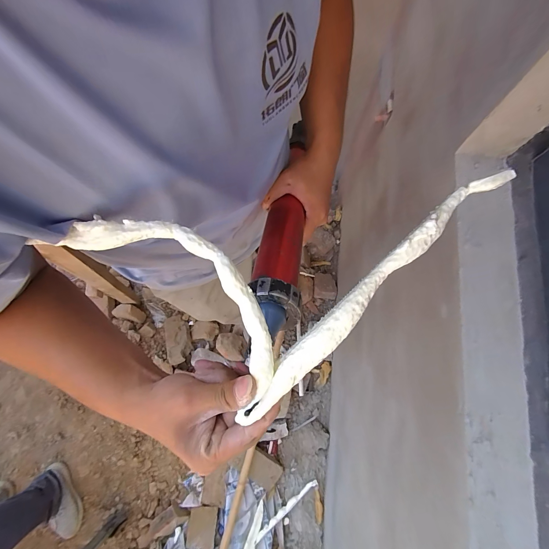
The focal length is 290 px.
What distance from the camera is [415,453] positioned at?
0.487 m

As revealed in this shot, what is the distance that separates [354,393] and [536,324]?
2.096 ft

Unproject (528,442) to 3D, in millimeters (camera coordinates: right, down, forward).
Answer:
(310, 206, 356)

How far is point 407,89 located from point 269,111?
561 millimetres

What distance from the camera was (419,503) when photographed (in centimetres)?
45.8

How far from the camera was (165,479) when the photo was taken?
4.114 feet

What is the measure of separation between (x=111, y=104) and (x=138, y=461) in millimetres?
1520

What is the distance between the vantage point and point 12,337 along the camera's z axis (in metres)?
0.290

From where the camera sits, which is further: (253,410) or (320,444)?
(320,444)

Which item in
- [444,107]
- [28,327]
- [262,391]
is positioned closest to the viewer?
[262,391]

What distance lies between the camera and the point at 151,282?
54.7cm

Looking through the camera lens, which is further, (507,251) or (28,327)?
(507,251)

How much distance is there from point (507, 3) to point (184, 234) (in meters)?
0.468

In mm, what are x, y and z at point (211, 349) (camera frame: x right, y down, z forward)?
(-308, 364, 1421)

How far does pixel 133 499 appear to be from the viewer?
1.246 meters

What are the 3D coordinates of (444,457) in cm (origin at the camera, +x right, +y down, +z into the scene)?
(23.4, 25.2, 40.1)

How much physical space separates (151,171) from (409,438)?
22.73 inches

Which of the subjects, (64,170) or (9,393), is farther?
(9,393)

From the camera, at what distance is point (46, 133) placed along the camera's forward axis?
0.154 meters

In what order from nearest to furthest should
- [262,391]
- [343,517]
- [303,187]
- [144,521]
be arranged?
1. [262,391]
2. [303,187]
3. [343,517]
4. [144,521]

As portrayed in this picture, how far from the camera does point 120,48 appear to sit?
0.150 metres

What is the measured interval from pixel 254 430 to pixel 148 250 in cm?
27.1

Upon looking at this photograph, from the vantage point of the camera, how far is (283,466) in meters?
1.310
